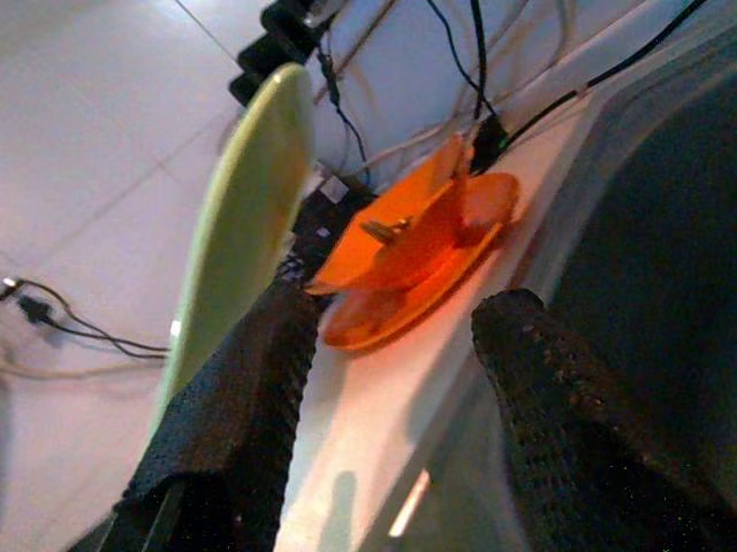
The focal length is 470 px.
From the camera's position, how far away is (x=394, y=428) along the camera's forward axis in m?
0.278

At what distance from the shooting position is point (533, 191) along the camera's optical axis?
38.5cm

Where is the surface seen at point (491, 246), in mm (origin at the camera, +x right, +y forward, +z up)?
(98, 369, 19)

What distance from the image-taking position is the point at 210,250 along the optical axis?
12.0cm

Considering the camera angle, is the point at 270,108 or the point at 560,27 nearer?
the point at 270,108

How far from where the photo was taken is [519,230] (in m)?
0.354

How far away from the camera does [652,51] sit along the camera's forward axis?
393 mm

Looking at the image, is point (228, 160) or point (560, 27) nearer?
point (228, 160)

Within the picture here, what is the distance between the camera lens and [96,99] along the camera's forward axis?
0.823 metres

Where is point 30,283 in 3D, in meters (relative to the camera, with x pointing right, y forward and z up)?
(-0.523, 0.699, -0.021)

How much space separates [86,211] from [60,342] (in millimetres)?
222

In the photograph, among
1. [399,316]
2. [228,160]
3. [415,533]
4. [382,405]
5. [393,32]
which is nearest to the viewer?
[228,160]

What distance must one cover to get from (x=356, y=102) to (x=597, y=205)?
42.6cm

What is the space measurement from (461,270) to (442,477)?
0.573ft

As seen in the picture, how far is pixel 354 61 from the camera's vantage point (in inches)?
23.27

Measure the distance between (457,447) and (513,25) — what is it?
413 mm

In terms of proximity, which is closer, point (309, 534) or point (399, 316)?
point (309, 534)

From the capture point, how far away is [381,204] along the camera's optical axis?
51.3 centimetres

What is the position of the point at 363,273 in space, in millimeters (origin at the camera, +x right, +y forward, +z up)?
(-5, 368, -3)

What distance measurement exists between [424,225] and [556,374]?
288 mm

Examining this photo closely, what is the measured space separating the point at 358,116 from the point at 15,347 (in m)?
0.621

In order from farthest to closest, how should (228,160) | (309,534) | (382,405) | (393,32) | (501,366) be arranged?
1. (393,32)
2. (382,405)
3. (309,534)
4. (228,160)
5. (501,366)

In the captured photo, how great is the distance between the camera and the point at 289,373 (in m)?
0.076
